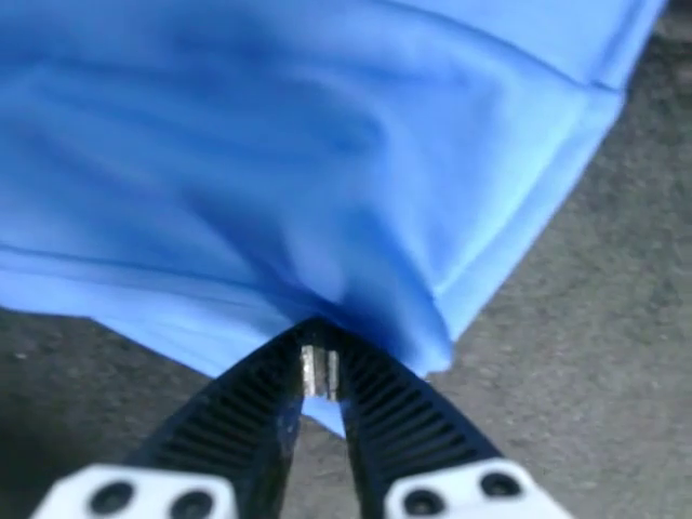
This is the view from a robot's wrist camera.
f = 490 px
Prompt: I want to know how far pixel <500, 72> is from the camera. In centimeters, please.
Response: 10.8

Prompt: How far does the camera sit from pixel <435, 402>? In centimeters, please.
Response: 9.4

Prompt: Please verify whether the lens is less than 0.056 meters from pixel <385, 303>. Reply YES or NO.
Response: NO.

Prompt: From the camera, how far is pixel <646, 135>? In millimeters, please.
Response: 114

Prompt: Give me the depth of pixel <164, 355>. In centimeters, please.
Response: 13.7

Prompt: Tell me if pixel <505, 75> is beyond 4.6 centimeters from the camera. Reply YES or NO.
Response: YES.

